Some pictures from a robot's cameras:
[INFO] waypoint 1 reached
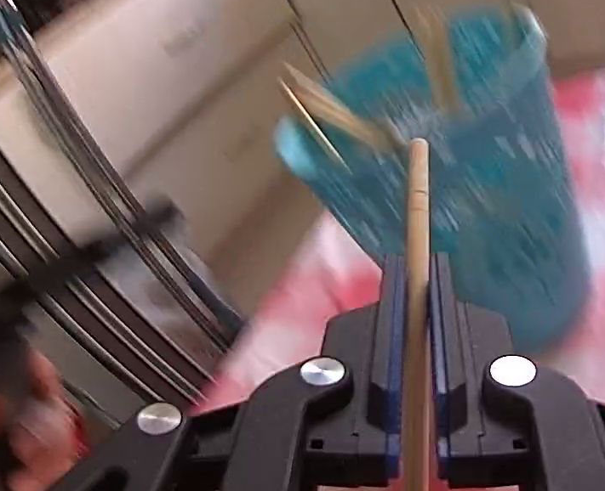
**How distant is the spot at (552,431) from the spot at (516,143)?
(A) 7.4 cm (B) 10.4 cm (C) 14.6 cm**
C

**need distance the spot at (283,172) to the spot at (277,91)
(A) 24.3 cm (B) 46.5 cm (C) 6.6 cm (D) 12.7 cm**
A

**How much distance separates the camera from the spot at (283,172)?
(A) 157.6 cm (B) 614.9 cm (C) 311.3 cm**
A

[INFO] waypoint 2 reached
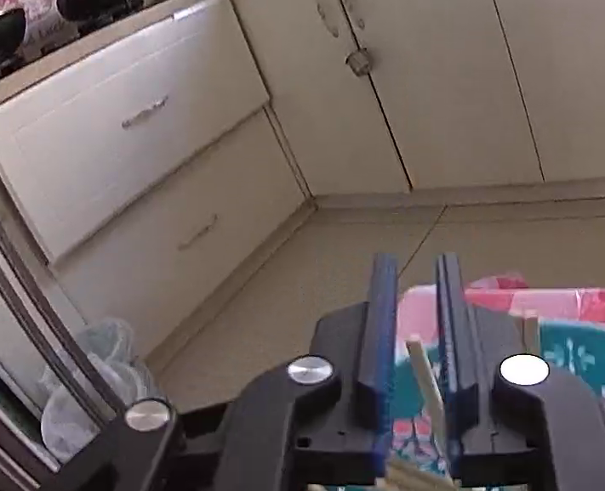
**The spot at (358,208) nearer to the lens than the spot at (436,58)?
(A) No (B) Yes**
A

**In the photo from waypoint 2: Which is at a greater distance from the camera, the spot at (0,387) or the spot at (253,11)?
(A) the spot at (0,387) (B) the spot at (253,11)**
B

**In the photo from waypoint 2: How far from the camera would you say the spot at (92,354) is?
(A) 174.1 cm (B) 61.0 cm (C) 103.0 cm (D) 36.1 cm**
C

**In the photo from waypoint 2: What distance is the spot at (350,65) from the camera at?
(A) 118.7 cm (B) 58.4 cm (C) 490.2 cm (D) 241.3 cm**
A

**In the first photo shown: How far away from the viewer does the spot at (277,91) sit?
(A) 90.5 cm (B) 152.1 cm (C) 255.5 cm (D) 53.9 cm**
B

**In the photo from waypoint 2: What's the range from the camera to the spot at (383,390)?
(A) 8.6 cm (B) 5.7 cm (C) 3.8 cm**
A

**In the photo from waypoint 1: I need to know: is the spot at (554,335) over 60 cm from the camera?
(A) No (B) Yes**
A

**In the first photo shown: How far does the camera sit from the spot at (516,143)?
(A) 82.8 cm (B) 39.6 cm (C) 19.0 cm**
C

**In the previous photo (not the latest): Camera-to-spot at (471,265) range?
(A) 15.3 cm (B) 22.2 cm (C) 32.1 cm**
B

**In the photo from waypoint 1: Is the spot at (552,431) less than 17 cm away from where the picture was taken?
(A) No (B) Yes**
B

